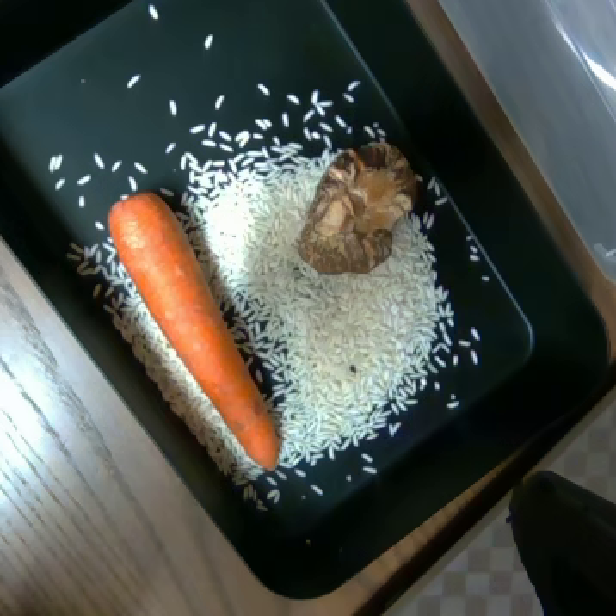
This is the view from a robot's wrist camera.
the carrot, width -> 2.3 centimetres
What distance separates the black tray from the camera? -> 24.6 centimetres
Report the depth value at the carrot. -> 22.6 centimetres
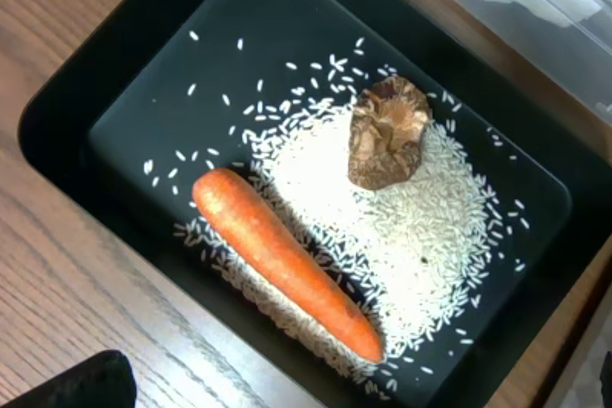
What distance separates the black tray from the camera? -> 28.4 centimetres
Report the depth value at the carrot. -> 25.3 centimetres
